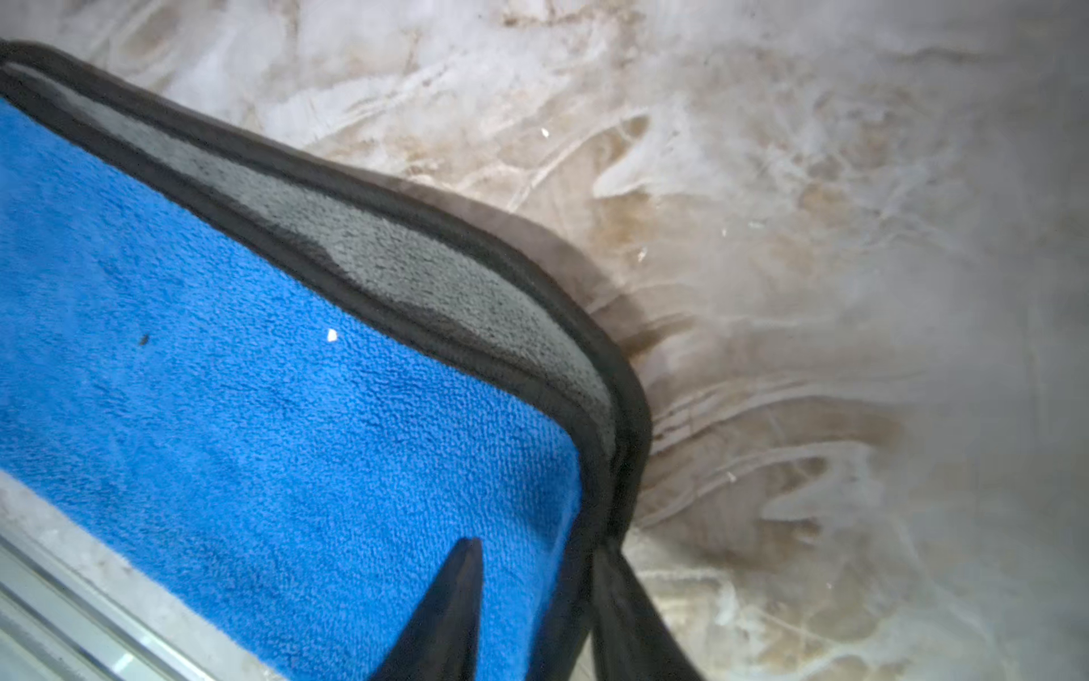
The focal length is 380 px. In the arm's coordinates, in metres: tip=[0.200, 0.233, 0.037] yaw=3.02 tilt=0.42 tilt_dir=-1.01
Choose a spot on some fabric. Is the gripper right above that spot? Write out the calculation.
Fabric: at (285, 464)
Where the gripper would land: (550, 526)
Error right in the picture ~ -0.089 m
Error up in the picture ~ 0.006 m
Picture right, in the arm's axes = (cos(yaw), sin(yaw)) = (cos(3.02), sin(3.02)) = (-0.993, 0.121)
Picture up, in the arm's axes = (-sin(yaw), cos(yaw)) = (-0.121, -0.993)
Move = error right * picture right + error up * picture up = -0.089 * (-0.993, 0.121) + 0.006 * (-0.121, -0.993) = (0.088, -0.017) m
Target = tip + move = (0.200, 0.233) + (0.088, -0.017) = (0.288, 0.216) m
Distance to move = sqrt(0.088**2 + (-0.017)**2) = 0.090 m
Lined up (within 0.02 m)? 0.090 >= 0.02, so no
